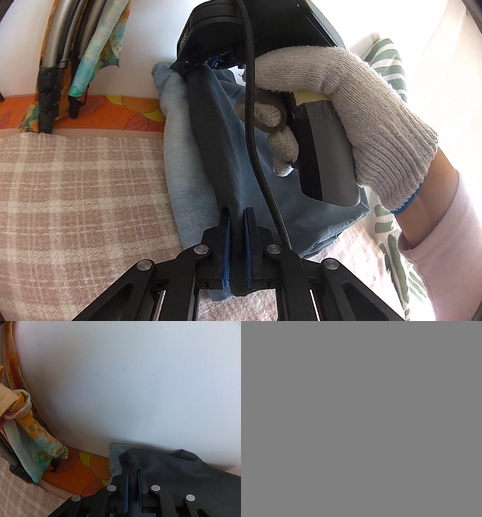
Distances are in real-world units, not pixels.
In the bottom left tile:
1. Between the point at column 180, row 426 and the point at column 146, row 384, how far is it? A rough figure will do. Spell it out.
Six centimetres.
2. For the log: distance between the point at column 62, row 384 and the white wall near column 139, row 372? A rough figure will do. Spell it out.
Eight centimetres.
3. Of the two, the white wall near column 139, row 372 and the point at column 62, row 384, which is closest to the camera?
The white wall near column 139, row 372.
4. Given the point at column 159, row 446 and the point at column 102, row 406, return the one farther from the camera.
The point at column 159, row 446.
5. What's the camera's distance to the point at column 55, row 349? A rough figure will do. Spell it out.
Eight centimetres.
